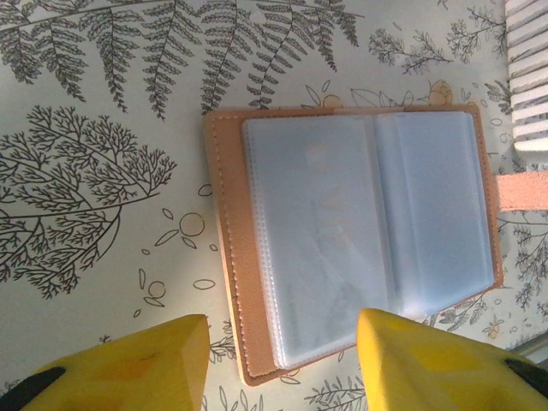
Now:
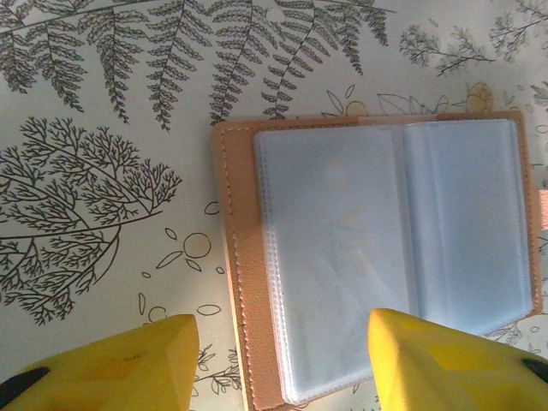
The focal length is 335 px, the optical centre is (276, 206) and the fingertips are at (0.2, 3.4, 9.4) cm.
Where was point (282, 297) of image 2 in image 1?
[271, 270]
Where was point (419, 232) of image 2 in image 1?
[393, 212]
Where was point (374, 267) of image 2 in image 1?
[354, 243]
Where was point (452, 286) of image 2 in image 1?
[423, 261]
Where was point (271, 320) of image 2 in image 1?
[262, 292]
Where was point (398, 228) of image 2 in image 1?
[373, 207]
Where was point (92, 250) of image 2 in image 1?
[95, 229]
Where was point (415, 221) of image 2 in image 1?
[389, 202]
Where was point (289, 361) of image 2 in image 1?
[280, 330]
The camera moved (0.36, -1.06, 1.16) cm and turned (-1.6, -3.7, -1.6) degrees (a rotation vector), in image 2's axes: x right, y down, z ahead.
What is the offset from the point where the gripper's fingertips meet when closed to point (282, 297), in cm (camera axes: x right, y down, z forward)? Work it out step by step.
Match in image 1: (271, 270)
Lens distortion: small
Without the rotation = (271, 270) rotated by (1.6, 3.7, 1.6) degrees = (291, 261)
Disparity in y = 261 - 297 = -36 px
Pixels from centre = 261 - 206 = 55 px
Depth = (focal length * move down - pixels from centre * move ahead) / disparity = (335 * (-1.06) - 55 * 1.16) / (-36) = (-355.1 - 63.8) / (-36) = -418.9 / (-36) = 11.6 cm
Right of the camera = (x - centre x) * depth / focal length = (282 - 276) * 11.6 / 335 = 0.2 cm
Down from the camera = (y - centre y) * depth / focal length = (297 - 206) * 11.6 / 335 = 3.2 cm
From the fingertips = (right, down, depth) - fingertips = (0.2, 3.2, 11.6) - (0.2, 3.4, 9.4) = (0.0, -0.2, 2.2) cm
Between the fingers? no
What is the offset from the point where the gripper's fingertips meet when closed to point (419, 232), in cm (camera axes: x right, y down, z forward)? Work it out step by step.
Match in image 1: (393, 212)
Lens distortion: small
Without the rotation = (393, 212) rotated by (1.6, 3.7, 1.6) degrees = (418, 206)
Disparity in y = 206 - 232 = -26 px
Pixels from centre = 206 - 206 = 0 px
Depth = (focal length * move down - pixels from centre * move ahead) / disparity = (335 * (-1.06) - 0 * 1.16) / (-26) = (-355.1 - 0) / (-26) = -355.1 / (-26) = 13.7 cm
Right of the camera = (x - centre x) * depth / focal length = (419 - 276) * 13.7 / 335 = 5.8 cm
Down from the camera = (y - centre y) * depth / focal length = (232 - 206) * 13.7 / 335 = 1.1 cm
From the fingertips = (right, down, depth) - fingertips = (5.8, 1.1, 13.7) - (0.2, 3.4, 9.4) = (5.6, -2.3, 4.3) cm
Between the fingers? no
